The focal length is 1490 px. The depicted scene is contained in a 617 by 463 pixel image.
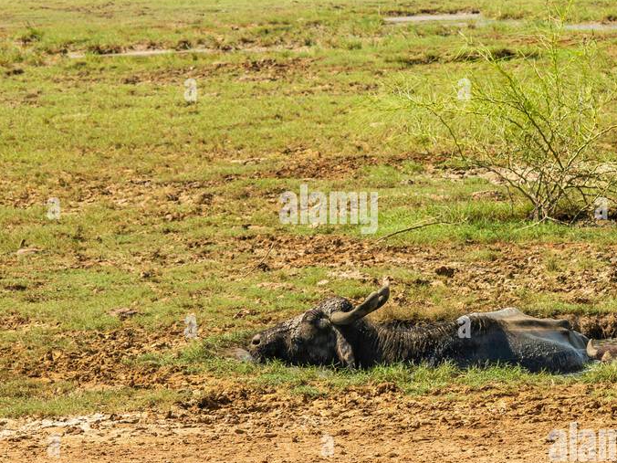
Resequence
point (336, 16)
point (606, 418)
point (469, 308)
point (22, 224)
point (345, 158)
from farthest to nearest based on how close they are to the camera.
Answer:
1. point (336, 16)
2. point (345, 158)
3. point (22, 224)
4. point (469, 308)
5. point (606, 418)

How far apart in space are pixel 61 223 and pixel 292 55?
8.10m

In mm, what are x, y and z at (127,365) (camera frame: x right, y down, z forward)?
(-1018, 754, 8387)

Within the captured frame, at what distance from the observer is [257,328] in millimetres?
8974

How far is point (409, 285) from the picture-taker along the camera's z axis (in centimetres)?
977

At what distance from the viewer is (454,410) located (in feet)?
25.1

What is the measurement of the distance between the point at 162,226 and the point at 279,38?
30.5 feet

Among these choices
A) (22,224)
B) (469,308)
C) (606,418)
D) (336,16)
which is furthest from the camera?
(336,16)

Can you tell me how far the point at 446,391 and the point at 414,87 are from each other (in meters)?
6.91

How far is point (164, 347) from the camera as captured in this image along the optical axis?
871 centimetres

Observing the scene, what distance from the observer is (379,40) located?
20.0 meters

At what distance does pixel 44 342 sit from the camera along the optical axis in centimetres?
876

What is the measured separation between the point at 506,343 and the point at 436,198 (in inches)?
150

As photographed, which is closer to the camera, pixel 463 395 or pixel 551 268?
pixel 463 395

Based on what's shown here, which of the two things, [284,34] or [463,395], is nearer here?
[463,395]

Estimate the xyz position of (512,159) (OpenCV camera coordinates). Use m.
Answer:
(1.59, -0.56, 11.63)

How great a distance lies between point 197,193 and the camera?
12.5 metres

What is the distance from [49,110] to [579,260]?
7.55 meters

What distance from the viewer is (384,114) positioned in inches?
517

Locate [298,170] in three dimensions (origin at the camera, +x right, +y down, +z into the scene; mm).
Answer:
(-93, -543, 13277)

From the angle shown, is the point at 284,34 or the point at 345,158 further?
the point at 284,34

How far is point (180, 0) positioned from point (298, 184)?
12976mm

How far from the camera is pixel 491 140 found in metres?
12.0
